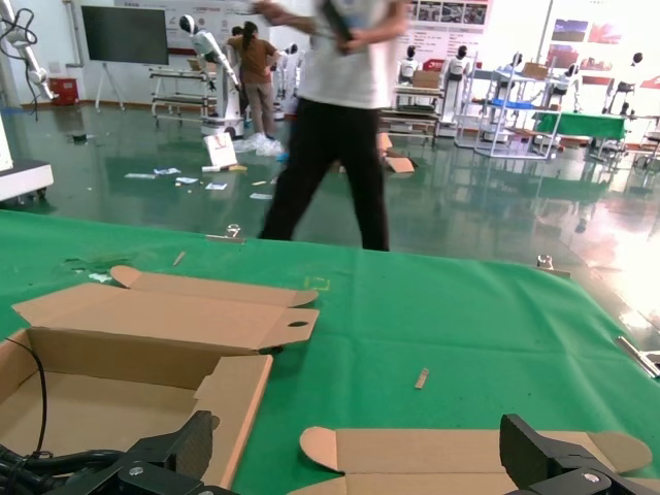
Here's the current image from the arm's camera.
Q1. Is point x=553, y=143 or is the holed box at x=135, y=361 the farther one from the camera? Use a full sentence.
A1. Given point x=553, y=143 and the holed box at x=135, y=361, the farther one from the lens is point x=553, y=143.

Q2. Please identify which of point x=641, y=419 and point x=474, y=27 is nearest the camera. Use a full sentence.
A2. Of the two, point x=641, y=419 and point x=474, y=27, the one nearest the camera is point x=641, y=419.

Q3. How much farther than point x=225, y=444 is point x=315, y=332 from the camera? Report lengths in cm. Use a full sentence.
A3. Seen from the camera, point x=315, y=332 lies further off than point x=225, y=444 by about 22 centimeters.

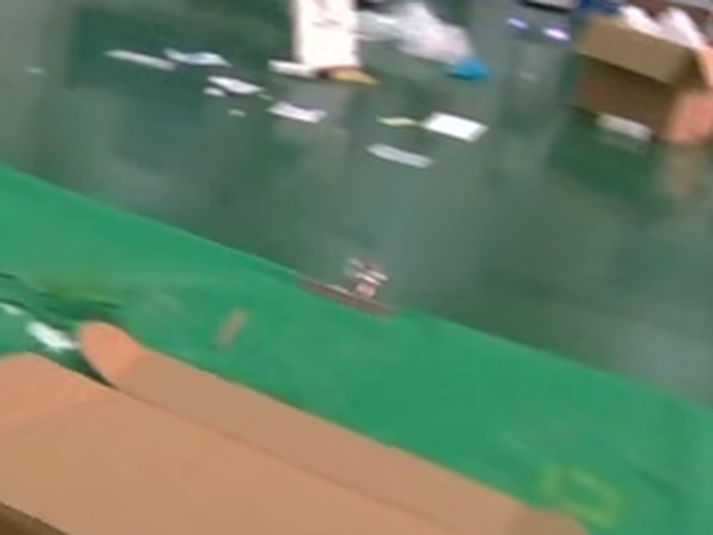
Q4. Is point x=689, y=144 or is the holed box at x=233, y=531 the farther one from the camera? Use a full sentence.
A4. Given point x=689, y=144 and the holed box at x=233, y=531, the farther one from the lens is point x=689, y=144.

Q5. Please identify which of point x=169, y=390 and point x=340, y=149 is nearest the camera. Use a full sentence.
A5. Of the two, point x=169, y=390 and point x=340, y=149, the one nearest the camera is point x=169, y=390.

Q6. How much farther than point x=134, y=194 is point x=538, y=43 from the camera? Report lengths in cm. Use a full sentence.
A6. Seen from the camera, point x=538, y=43 lies further off than point x=134, y=194 by about 231 centimeters.

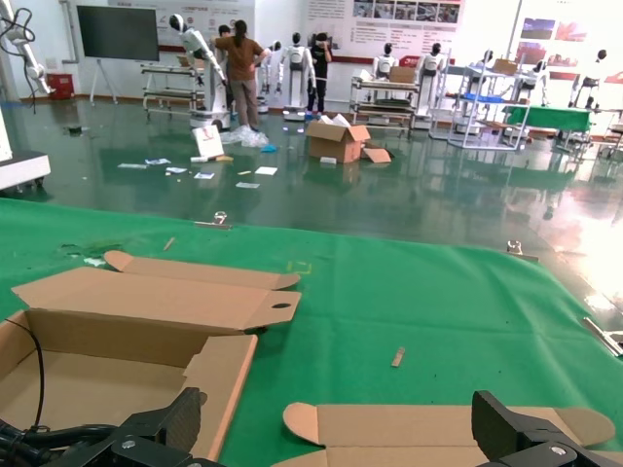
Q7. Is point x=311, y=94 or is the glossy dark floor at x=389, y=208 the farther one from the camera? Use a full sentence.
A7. Given point x=311, y=94 and the glossy dark floor at x=389, y=208, the farther one from the lens is point x=311, y=94.

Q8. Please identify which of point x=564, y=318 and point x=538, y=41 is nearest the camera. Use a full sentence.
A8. Of the two, point x=564, y=318 and point x=538, y=41, the one nearest the camera is point x=564, y=318.

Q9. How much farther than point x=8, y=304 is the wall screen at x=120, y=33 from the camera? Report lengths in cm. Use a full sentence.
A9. Seen from the camera, the wall screen at x=120, y=33 lies further off than point x=8, y=304 by about 489 centimeters.

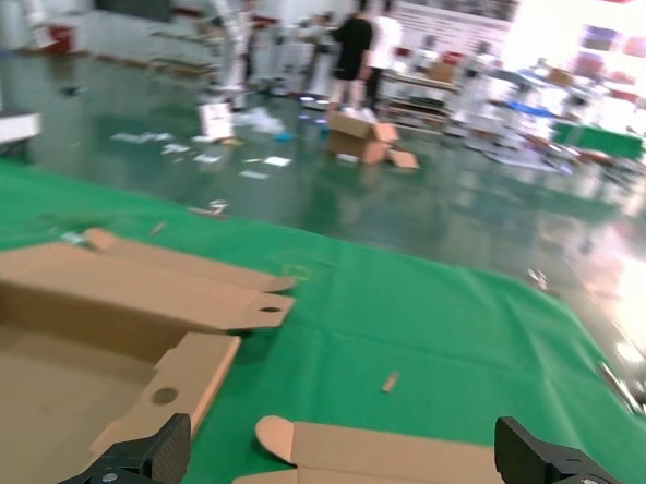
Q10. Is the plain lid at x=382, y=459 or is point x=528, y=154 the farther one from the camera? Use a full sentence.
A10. Given the plain lid at x=382, y=459 and point x=528, y=154, the farther one from the lens is point x=528, y=154.

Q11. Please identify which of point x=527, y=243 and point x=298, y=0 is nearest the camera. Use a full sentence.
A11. Of the two, point x=527, y=243 and point x=298, y=0, the one nearest the camera is point x=527, y=243.

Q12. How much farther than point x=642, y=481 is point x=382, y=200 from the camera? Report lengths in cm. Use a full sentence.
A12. Seen from the camera, point x=382, y=200 lies further off than point x=642, y=481 by about 293 centimeters.

